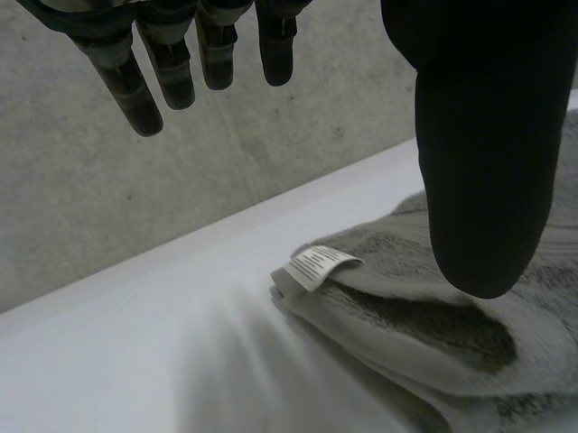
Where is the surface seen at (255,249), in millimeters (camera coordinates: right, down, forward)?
(-42, 36, 425)

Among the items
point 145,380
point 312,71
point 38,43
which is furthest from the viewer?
point 312,71

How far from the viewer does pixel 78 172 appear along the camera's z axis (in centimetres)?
57.7

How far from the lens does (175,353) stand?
10.30 inches

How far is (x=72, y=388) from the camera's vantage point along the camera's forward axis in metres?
0.259

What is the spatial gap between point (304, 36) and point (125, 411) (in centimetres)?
66.5

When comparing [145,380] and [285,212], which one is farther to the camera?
[285,212]

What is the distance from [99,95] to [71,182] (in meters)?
0.150

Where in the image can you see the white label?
[318,263]

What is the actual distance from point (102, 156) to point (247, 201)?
0.260 m

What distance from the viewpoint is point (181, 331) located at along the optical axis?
0.290m

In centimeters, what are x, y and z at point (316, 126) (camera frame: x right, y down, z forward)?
(5.3, -18.6, 71.0)

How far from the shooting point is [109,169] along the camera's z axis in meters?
0.593

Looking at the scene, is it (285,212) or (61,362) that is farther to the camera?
(285,212)

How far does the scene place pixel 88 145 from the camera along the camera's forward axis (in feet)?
1.889

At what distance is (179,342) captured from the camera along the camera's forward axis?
0.274 meters

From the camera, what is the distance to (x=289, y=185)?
70.8 cm

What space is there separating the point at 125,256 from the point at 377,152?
543 mm
